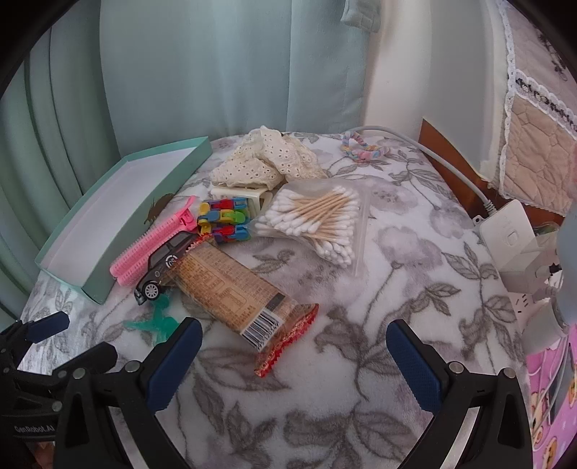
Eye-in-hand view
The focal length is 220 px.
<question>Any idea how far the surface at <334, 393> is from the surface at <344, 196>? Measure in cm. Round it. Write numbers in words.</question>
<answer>Fourteen centimetres</answer>
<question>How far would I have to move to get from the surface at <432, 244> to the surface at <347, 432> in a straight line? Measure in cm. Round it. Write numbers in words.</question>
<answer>Sixteen centimetres</answer>
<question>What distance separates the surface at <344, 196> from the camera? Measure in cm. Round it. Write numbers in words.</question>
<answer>Seventeen centimetres</answer>
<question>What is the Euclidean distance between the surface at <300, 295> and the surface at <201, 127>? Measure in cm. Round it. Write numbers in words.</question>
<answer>Thirty-six centimetres</answer>
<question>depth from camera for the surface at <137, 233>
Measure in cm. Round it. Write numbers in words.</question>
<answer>Nineteen centimetres</answer>
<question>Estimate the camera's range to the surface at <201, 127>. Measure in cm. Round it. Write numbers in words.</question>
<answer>Thirty-three centimetres</answer>
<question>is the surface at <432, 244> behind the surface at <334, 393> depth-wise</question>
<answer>Yes</answer>
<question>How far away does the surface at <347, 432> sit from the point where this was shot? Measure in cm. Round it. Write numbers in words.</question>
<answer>Nine centimetres</answer>
